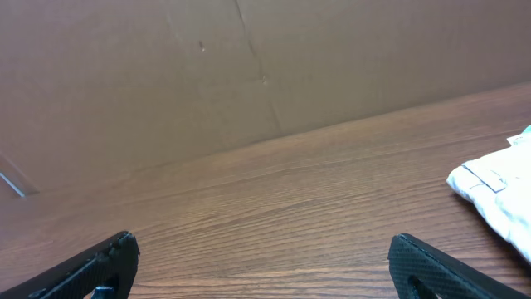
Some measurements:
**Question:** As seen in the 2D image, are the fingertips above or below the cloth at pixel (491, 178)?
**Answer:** Below

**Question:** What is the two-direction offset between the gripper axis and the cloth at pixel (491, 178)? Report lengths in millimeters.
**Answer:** Right: 238 mm, down: 73 mm

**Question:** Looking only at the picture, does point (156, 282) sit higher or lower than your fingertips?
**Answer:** Lower

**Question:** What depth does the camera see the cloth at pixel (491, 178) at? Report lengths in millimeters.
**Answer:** 278 mm

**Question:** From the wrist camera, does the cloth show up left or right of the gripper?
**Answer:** Right

